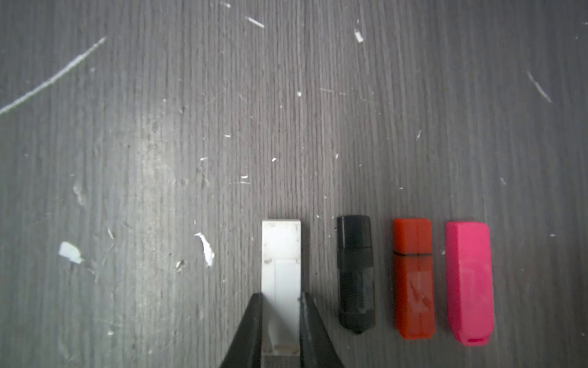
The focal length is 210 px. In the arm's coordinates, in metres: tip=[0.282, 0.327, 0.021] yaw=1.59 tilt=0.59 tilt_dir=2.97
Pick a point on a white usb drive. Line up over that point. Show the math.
White usb drive: at (281, 255)
Going straight down, the gripper lands at: (284, 303)
Offset right in the picture ≈ -0.003 m
Offset up in the picture ≈ 0.021 m
Picture right, in the arm's axes = (cos(yaw), sin(yaw)) = (cos(1.59), sin(1.59)) = (-0.019, 1.000)
Picture up, in the arm's axes = (-sin(yaw), cos(yaw)) = (-1.000, -0.019)
Move = offset right · picture right + offset up · picture up = -0.003 · (-0.019, 1.000) + 0.021 · (-1.000, -0.019) = (-0.021, -0.003) m
New position = tip + move = (0.282, 0.327) + (-0.021, -0.003) = (0.261, 0.324) m
Distance to move = √((-0.021)² + (-0.003)²) = 0.021 m
Already lined up (within 0.02 m)? 0.021 ≥ 0.02, so no
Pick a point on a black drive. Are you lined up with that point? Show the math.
Black drive: at (354, 274)
Going straight down, the gripper lands at: (284, 303)
Offset right in the picture ≈ 0.033 m
Offset up in the picture ≈ 0.011 m
Picture right, in the arm's axes = (cos(yaw), sin(yaw)) = (cos(1.59), sin(1.59)) = (-0.019, 1.000)
Picture up, in the arm's axes = (-sin(yaw), cos(yaw)) = (-1.000, -0.019)
Move = offset right · picture right + offset up · picture up = 0.033 · (-0.019, 1.000) + 0.011 · (-1.000, -0.019) = (-0.012, 0.033) m
New position = tip + move = (0.282, 0.327) + (-0.012, 0.033) = (0.270, 0.360) m
Distance to move = √((-0.012)² + 0.033²) = 0.035 m
Lined up (within 0.02 m)? 0.035 ≥ 0.02, so no
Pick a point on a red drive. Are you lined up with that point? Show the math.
Red drive: at (414, 277)
Going straight down, the gripper lands at: (284, 303)
Offset right in the picture ≈ 0.064 m
Offset up in the picture ≈ 0.010 m
Picture right, in the arm's axes = (cos(yaw), sin(yaw)) = (cos(1.59), sin(1.59)) = (-0.019, 1.000)
Picture up, in the arm's axes = (-sin(yaw), cos(yaw)) = (-1.000, -0.019)
Move = offset right · picture right + offset up · picture up = 0.064 · (-0.019, 1.000) + 0.010 · (-1.000, -0.019) = (-0.011, 0.064) m
New position = tip + move = (0.282, 0.327) + (-0.011, 0.064) = (0.271, 0.391) m
Distance to move = √((-0.011)² + 0.064²) = 0.065 m
Lined up (within 0.02 m)? 0.065 ≥ 0.02, so no
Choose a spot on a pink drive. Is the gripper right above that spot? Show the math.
Pink drive: at (469, 280)
Going straight down, the gripper lands at: (284, 303)
Offset right in the picture ≈ 0.094 m
Offset up in the picture ≈ 0.007 m
Picture right, in the arm's axes = (cos(yaw), sin(yaw)) = (cos(1.59), sin(1.59)) = (-0.019, 1.000)
Picture up, in the arm's axes = (-sin(yaw), cos(yaw)) = (-1.000, -0.019)
Move = offset right · picture right + offset up · picture up = 0.094 · (-0.019, 1.000) + 0.007 · (-1.000, -0.019) = (-0.009, 0.094) m
New position = tip + move = (0.282, 0.327) + (-0.009, 0.094) = (0.273, 0.421) m
Distance to move = √((-0.009)² + 0.094²) = 0.094 m
Lined up (within 0.02 m)? 0.094 ≥ 0.02, so no
